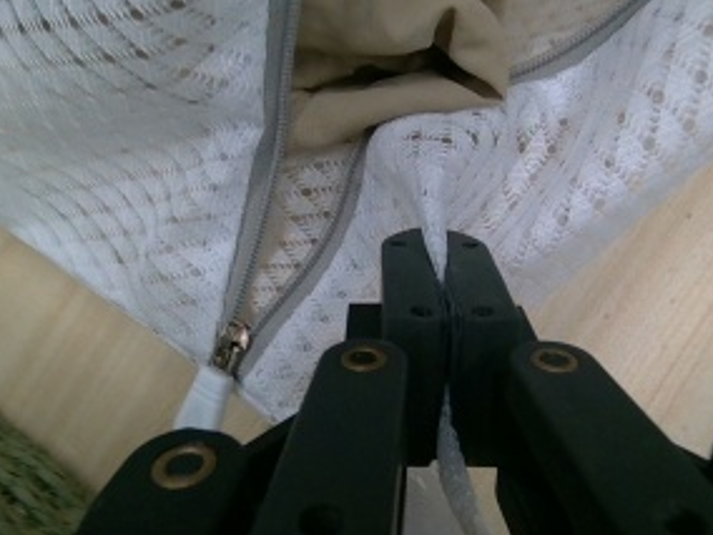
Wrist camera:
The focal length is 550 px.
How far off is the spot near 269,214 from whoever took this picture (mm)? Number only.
144
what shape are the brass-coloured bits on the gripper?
round rings
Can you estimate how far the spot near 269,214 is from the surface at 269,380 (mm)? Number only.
43
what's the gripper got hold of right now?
a fold of white mesh fabric
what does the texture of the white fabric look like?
it's an openwork mesh with rows of little holes.
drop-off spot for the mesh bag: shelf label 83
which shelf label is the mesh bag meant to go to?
shelf label 83
